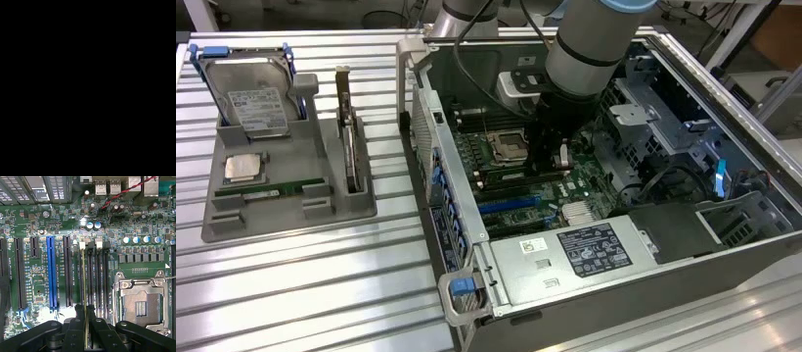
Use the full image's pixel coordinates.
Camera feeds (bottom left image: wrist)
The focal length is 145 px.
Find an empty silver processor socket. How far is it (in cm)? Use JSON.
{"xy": [140, 302], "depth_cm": 19.2}
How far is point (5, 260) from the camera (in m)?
0.184
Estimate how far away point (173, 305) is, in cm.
19.6
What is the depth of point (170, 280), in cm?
19.5
